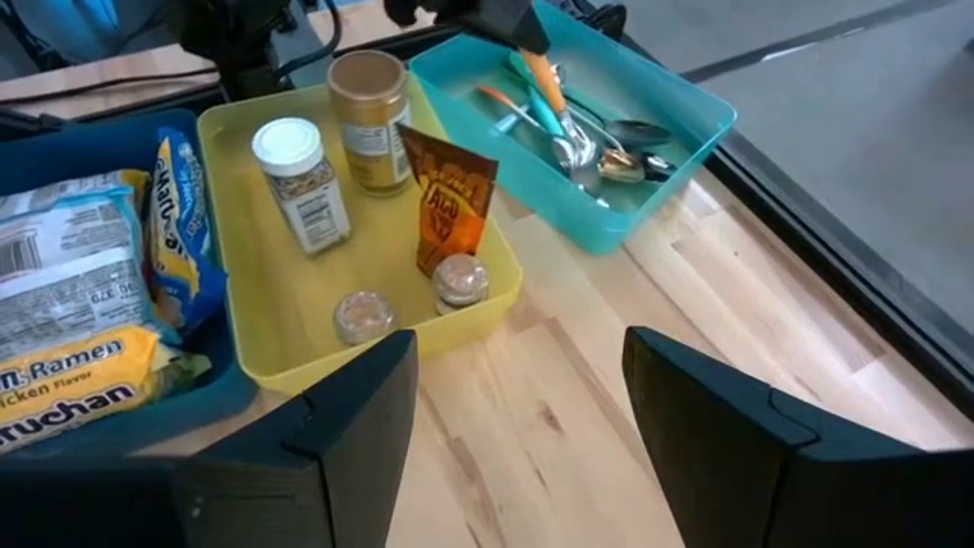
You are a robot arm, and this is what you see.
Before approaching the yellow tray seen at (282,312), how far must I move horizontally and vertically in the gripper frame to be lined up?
Left by 0.168 meters; down by 0.110 meters.
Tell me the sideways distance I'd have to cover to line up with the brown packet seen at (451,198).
Left by 0.034 meters.
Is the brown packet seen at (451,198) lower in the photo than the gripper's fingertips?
No.
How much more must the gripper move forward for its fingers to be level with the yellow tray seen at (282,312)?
0.249 meters.
